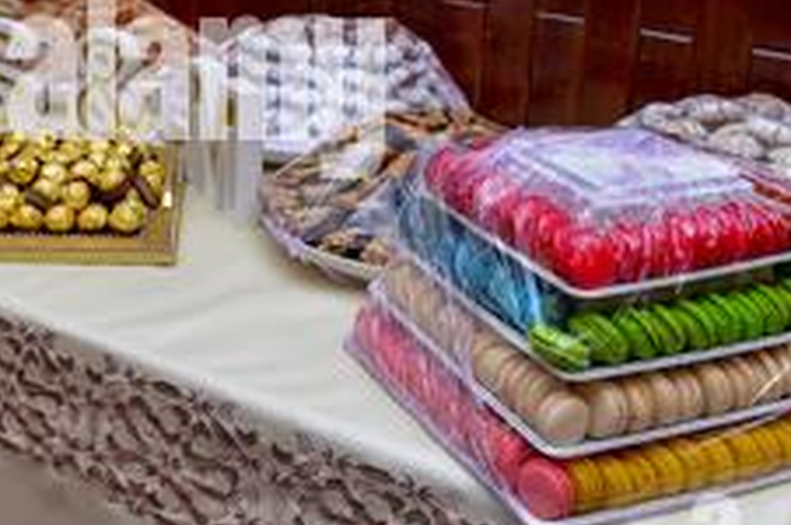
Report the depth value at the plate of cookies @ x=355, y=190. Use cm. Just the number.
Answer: 188.6
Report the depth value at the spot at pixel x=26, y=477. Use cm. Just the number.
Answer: 183.6
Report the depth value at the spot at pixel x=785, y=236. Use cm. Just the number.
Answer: 147.0
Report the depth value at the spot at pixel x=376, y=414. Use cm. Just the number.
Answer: 160.3
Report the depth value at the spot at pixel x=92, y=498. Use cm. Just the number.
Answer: 177.6
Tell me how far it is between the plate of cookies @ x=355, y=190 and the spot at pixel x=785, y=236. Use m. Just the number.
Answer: 0.516
